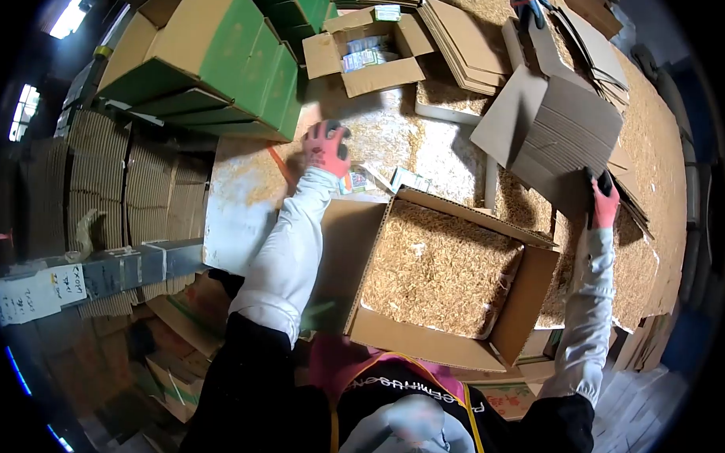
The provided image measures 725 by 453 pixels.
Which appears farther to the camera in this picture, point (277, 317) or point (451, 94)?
point (451, 94)

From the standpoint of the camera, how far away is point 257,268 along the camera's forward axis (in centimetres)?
30.7

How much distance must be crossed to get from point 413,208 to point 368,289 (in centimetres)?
14.4

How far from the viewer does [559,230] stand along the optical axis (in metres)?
0.453

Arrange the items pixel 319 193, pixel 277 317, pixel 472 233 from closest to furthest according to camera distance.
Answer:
pixel 277 317 → pixel 472 233 → pixel 319 193

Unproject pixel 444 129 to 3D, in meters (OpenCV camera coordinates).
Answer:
(0.208, -0.243, 0.551)

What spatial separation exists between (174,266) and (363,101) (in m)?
0.665

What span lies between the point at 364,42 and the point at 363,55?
3.9cm

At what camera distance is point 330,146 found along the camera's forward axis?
40.7 centimetres

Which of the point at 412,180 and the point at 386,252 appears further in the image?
the point at 412,180

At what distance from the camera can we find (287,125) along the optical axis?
0.526 m

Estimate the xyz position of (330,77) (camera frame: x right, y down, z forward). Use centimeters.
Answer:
(-8.4, -39.7, 55.7)

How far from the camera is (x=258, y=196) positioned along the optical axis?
23.64 inches

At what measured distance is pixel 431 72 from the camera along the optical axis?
0.458m

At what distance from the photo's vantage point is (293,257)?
0.342m

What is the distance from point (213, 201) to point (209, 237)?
4.33 inches

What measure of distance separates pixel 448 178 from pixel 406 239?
0.273 m

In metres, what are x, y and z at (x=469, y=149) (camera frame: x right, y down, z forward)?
(0.270, -0.192, 0.547)

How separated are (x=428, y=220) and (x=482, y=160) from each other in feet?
1.012

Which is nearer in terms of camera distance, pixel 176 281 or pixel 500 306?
pixel 500 306

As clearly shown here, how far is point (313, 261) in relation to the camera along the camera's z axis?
14.18 inches

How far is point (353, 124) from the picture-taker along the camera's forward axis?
0.570m

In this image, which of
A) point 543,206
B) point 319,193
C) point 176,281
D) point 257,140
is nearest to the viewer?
point 319,193
